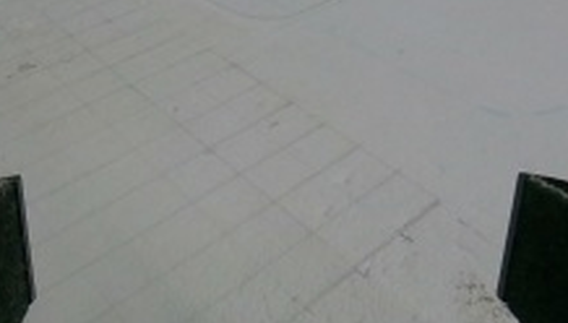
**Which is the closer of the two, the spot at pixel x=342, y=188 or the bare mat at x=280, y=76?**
I'd say the spot at pixel x=342, y=188.

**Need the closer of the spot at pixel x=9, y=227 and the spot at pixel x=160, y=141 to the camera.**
Should be the spot at pixel x=9, y=227.

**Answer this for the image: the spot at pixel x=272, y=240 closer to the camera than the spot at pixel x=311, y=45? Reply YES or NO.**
YES.

